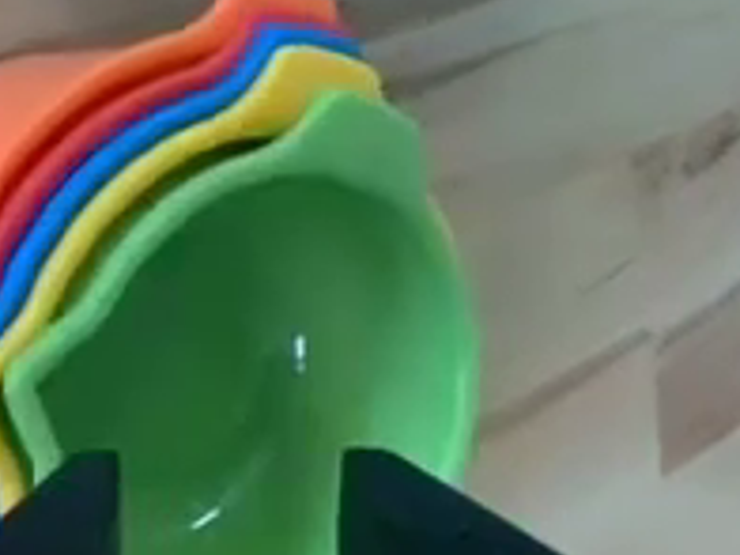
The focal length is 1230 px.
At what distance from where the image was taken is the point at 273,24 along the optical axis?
0.479 ft

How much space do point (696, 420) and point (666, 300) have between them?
0.040m

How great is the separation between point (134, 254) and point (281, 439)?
2.02 inches

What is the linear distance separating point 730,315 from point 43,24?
0.218 meters

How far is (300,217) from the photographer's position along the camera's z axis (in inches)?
6.05

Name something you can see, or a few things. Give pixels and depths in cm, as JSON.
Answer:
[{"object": "green cup", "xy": [296, 379], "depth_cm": 17.0}]

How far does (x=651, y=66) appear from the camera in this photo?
301 millimetres

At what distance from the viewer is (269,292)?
16.2 cm

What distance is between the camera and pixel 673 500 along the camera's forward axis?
0.341m

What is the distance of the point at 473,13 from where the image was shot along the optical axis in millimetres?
255

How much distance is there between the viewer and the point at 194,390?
162 mm

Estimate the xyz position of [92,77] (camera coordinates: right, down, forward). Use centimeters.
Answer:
(-3.2, -2.3, 13.6)

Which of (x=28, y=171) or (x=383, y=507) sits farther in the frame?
(x=28, y=171)

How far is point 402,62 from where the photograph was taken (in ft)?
0.801

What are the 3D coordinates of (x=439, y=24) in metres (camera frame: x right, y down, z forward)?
(0.013, -0.050, 0.250)

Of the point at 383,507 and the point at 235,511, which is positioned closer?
the point at 383,507

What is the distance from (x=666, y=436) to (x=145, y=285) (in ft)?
0.705

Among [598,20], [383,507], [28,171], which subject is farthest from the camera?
[598,20]
